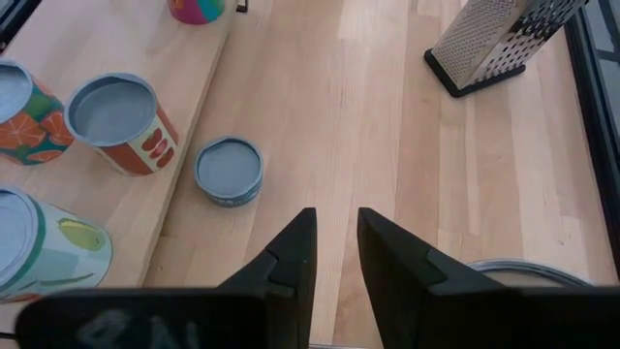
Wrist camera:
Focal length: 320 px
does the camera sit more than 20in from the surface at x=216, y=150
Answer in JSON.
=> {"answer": false}
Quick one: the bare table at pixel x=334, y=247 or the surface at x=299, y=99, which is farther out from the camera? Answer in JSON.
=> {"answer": "surface at x=299, y=99"}
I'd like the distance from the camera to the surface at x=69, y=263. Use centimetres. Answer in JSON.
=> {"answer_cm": 19.5}
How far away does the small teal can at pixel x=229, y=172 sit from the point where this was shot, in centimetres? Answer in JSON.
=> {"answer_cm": 30.0}
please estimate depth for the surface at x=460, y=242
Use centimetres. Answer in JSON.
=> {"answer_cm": 32.0}
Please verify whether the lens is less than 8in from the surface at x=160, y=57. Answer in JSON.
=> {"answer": false}
